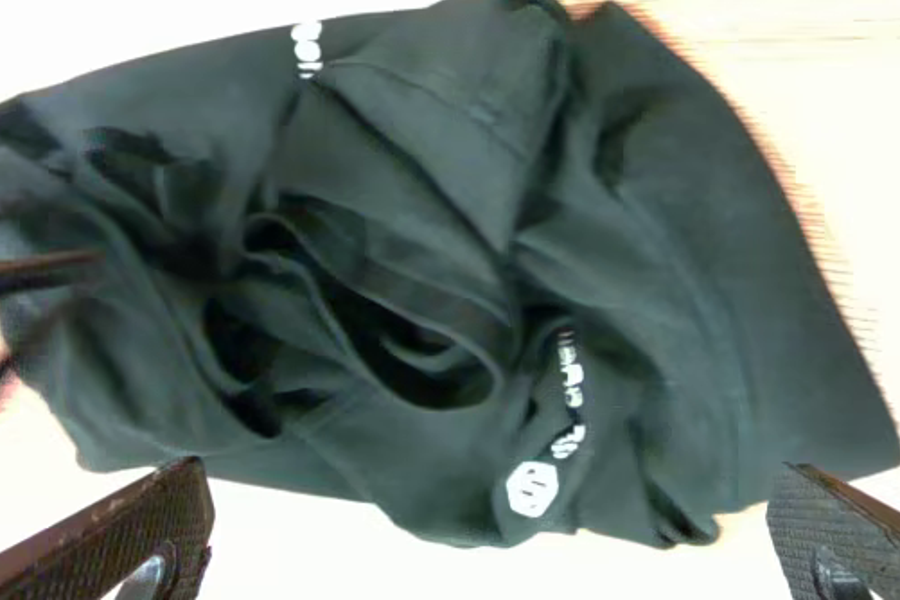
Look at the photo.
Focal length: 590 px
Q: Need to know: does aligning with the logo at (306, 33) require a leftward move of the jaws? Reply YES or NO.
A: YES
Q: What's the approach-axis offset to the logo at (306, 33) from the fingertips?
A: About 0.198m
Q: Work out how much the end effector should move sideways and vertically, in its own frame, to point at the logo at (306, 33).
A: Left by 0.086m, up by 0.062m
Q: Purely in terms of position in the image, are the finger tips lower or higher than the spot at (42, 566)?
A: Higher
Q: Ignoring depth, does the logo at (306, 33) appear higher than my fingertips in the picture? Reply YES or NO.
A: YES
